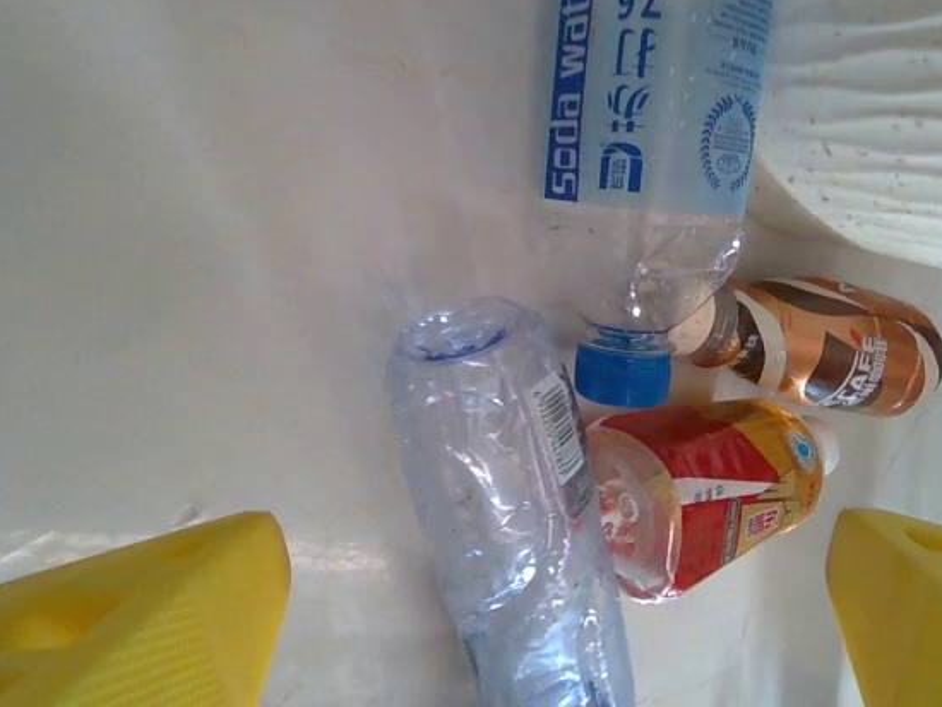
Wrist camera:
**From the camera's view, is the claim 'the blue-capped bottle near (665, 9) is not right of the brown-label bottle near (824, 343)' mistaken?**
no

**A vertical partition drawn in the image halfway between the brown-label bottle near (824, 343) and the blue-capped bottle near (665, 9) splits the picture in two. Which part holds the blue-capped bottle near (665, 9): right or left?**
left

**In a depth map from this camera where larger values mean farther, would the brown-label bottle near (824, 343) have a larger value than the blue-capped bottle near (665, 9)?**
yes

